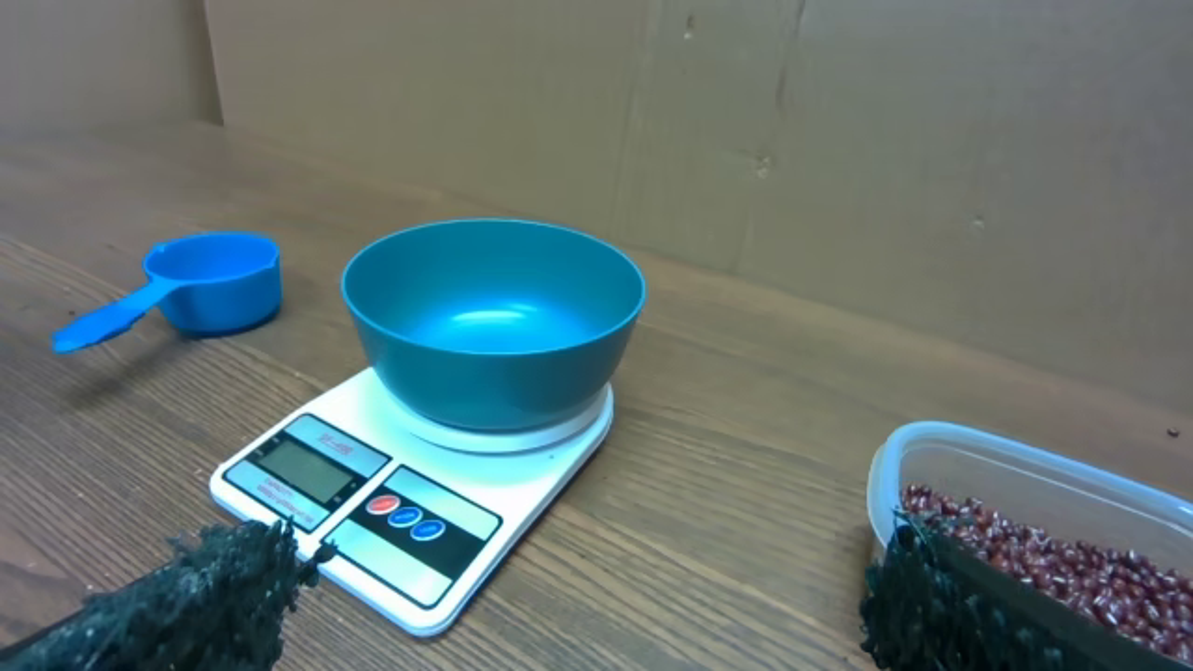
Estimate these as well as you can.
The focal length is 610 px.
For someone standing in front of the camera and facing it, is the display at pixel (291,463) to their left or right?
Right.
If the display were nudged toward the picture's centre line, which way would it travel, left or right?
Right.
